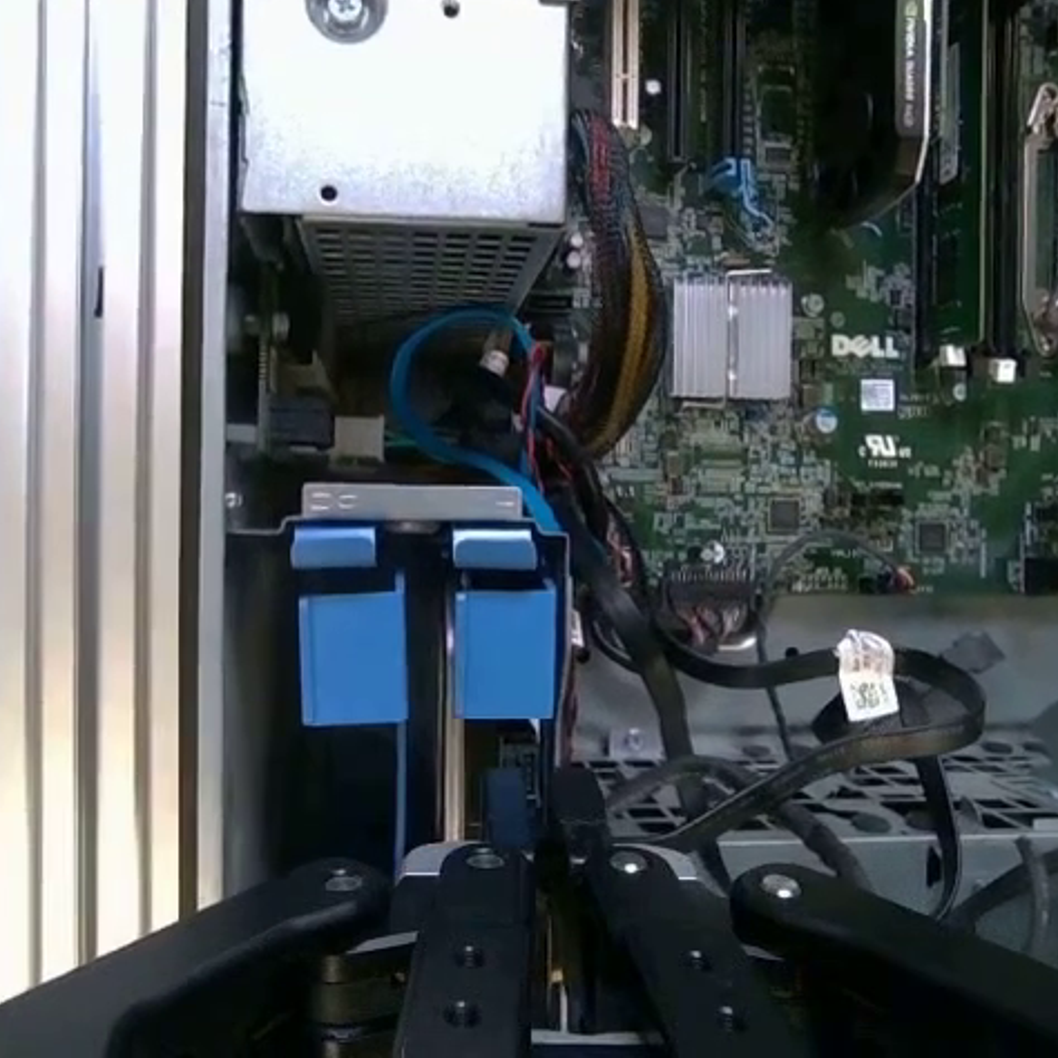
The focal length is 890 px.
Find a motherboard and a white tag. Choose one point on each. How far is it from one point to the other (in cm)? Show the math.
Motherboard: pixel (893, 405), depth: about 32.4 cm
White tag: pixel (869, 688), depth: about 20.3 cm
Gap across the image: about 10.6 cm
Depth gap = 32.4 - 20.3 = 12.1 cm
Straight-line distance = sqrt(gap across the image^2 + depth gap^2) = sqrt(10.6^2 + 12.1^2) = 16.1 cm
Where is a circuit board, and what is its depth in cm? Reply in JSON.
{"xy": [967, 472], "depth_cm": 32.8}
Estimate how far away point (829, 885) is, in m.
0.11
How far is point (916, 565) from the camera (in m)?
0.33
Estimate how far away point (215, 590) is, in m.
0.16
